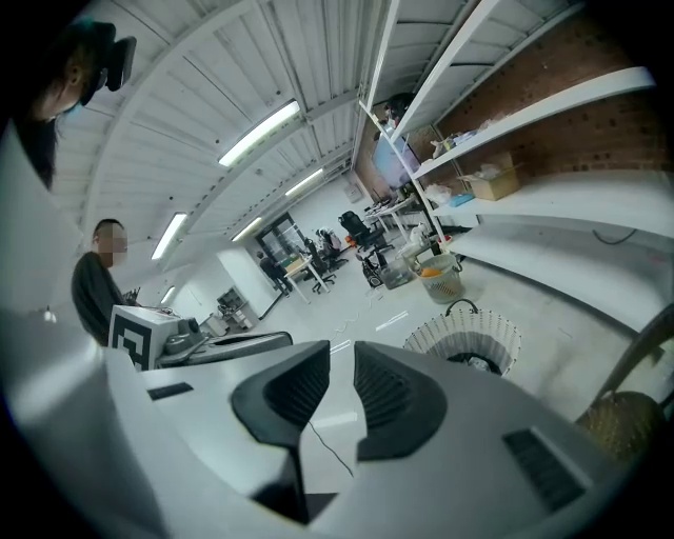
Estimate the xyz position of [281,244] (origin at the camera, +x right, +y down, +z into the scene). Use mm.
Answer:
(-2156, -832, 5441)

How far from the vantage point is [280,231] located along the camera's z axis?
537.0 centimetres

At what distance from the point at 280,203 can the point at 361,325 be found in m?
4.799

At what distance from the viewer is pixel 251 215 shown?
4.382 metres

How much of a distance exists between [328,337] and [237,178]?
2923 millimetres

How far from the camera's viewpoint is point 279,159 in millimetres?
2906

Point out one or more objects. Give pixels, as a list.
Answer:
- small mesh bin (441, 277)

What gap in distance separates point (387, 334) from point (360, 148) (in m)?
4.394

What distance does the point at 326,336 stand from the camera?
5.944 feet

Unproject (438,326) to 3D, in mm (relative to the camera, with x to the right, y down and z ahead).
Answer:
(435, 267, 644)

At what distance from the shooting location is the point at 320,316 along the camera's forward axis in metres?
2.410

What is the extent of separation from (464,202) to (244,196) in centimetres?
424.4

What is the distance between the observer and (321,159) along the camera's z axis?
3.993 m

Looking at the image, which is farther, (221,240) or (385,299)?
(221,240)

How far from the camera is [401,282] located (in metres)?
1.829

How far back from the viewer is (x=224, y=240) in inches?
176.60

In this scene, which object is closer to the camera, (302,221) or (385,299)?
(385,299)

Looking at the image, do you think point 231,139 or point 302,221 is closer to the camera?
point 231,139
